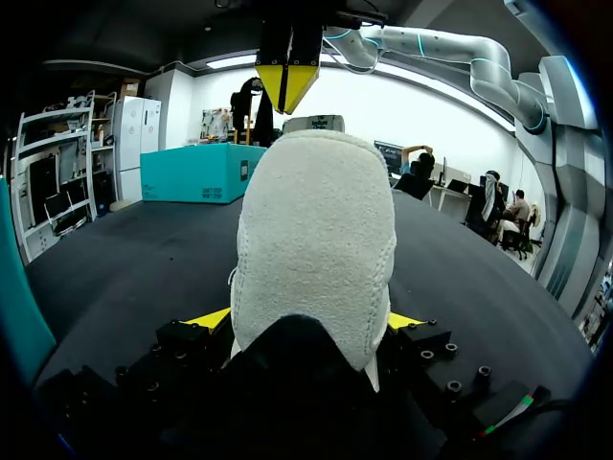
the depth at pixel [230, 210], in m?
Close to 0.398m.
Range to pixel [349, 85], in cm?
I'd estimate 249.0cm.
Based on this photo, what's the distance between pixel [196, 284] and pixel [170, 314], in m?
The distance is about 0.046m.
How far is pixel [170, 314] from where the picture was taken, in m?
About 0.128m.
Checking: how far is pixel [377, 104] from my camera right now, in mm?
Estimated at 2560mm.
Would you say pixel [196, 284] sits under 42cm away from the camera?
Yep
